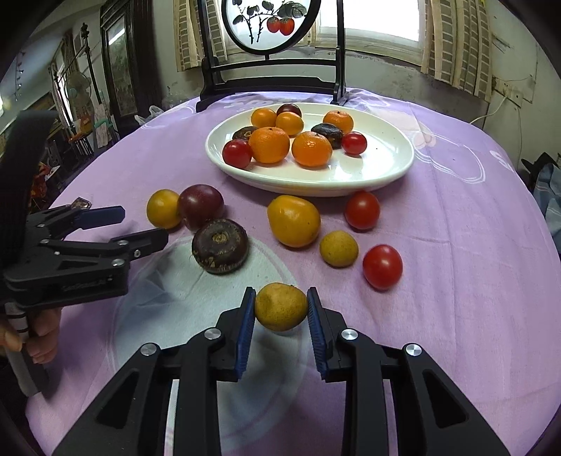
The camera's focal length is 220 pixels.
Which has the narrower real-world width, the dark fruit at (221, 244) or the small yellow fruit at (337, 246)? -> The small yellow fruit.
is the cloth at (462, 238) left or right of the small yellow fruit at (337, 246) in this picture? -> Right.
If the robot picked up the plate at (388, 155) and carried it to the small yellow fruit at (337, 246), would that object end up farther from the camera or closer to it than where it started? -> Closer.
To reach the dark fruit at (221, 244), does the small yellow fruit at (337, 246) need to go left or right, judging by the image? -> Left.
